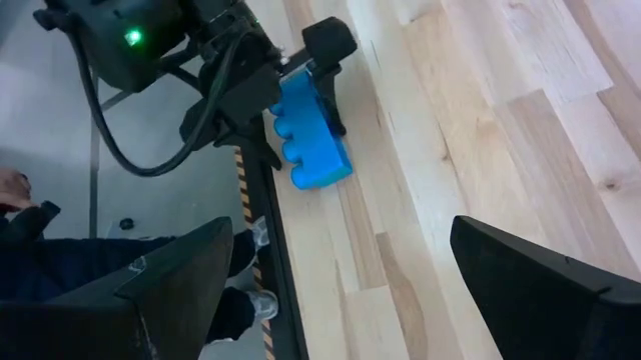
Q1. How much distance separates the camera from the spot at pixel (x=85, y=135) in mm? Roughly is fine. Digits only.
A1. 2140

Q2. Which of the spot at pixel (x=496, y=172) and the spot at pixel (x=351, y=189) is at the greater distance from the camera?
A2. spot at pixel (x=351, y=189)

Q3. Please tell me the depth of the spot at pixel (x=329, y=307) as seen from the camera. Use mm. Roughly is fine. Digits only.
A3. 320

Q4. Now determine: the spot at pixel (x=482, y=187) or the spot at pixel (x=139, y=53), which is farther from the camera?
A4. spot at pixel (x=482, y=187)

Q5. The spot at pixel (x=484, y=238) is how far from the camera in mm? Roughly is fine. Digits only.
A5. 90

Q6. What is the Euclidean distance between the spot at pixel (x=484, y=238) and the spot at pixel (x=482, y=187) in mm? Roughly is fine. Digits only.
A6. 215

